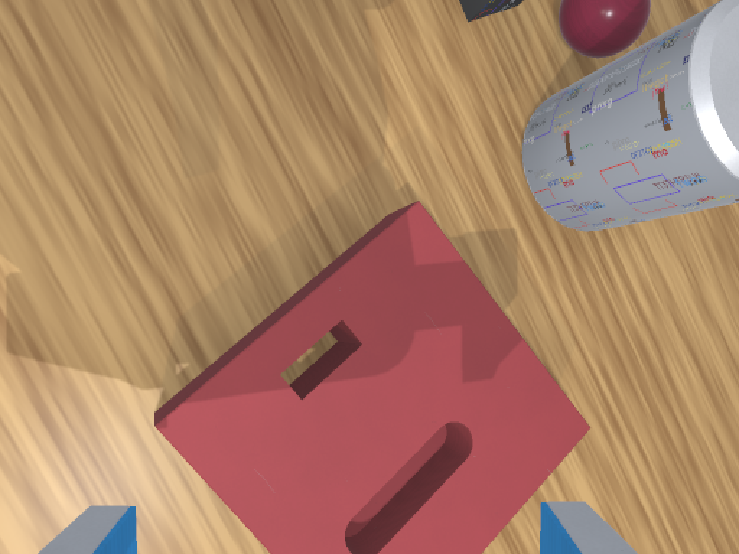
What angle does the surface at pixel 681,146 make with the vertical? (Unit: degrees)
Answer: 0 degrees.
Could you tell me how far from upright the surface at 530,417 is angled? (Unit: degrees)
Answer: 90 degrees.
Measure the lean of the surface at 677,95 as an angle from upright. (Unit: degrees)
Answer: 0 degrees.
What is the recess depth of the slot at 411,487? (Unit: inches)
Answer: 0.9 inches.
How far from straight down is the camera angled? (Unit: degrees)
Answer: 20 degrees.
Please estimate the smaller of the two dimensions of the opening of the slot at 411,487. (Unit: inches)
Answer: 0.7 inches.
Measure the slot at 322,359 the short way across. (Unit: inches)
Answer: 0.5 inches.
